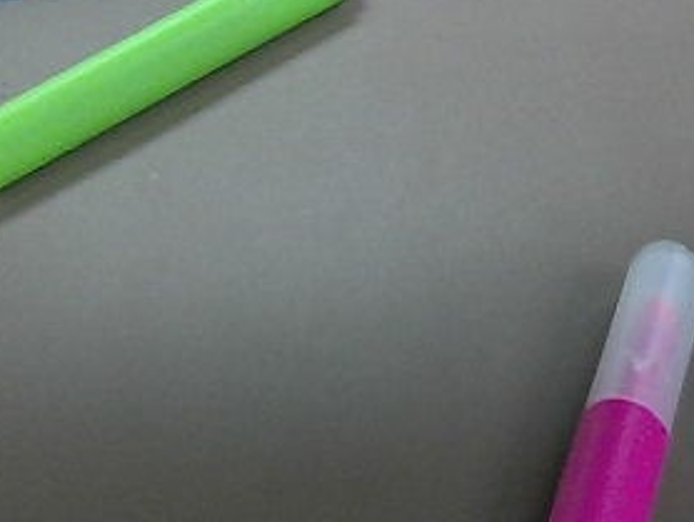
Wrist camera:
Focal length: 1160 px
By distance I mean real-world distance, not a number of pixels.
The vector from point 428,1 to point 353,435 has a length of 0.121 meters.
The distance from the camera to point 198,43 is 0.273 meters.
Point 428,1 is at a depth of 0.285 meters.
